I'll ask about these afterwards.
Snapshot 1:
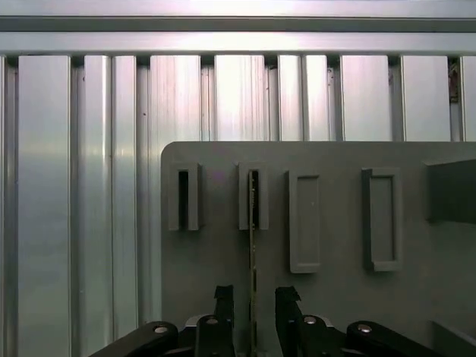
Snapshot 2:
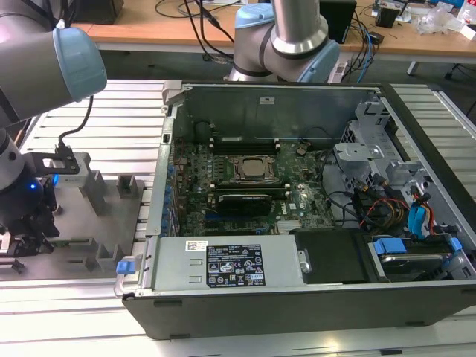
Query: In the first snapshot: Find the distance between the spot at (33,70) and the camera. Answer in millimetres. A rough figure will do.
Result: 183 mm
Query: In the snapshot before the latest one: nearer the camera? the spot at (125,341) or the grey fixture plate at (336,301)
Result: The spot at (125,341)
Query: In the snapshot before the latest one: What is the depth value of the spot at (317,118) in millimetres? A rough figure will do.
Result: 189 mm
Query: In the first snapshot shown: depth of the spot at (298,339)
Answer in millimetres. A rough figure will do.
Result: 101 mm
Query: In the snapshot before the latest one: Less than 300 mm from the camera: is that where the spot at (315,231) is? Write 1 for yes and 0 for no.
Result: 1
